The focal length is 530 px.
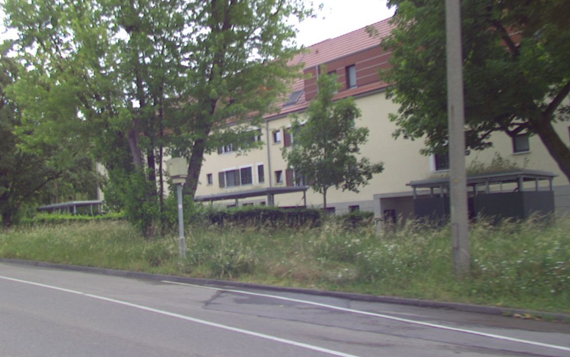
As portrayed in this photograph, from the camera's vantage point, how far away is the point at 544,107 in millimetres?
21856

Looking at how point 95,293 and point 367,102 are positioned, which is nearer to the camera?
point 95,293

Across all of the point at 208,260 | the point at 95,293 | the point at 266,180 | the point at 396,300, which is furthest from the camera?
the point at 266,180

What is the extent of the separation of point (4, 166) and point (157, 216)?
1249 centimetres

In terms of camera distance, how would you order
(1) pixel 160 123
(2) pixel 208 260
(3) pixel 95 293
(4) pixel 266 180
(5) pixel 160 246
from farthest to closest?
(4) pixel 266 180, (1) pixel 160 123, (5) pixel 160 246, (2) pixel 208 260, (3) pixel 95 293

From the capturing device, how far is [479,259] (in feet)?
33.0

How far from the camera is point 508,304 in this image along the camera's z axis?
8.71m

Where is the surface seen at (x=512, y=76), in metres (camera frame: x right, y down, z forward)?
(6.08, -2.67, 15.98)

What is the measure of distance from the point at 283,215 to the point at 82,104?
11348 mm

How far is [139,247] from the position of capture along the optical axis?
1629 cm

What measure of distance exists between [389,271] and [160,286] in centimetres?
481

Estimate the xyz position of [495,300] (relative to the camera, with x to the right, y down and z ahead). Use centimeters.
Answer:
(322, 186, 887)

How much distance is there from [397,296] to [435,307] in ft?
2.37

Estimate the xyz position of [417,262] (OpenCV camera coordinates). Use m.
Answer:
(2.54, 1.62, 11.02)

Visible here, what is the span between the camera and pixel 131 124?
17.1 m

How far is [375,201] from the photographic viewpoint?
33.1 meters

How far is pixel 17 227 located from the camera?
92.6 feet

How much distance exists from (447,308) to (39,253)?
1366 cm

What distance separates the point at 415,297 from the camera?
9.37 metres

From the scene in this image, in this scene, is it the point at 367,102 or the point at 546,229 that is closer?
the point at 546,229

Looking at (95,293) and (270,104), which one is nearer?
(95,293)

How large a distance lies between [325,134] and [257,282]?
54.5 feet

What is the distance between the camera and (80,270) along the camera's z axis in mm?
14932
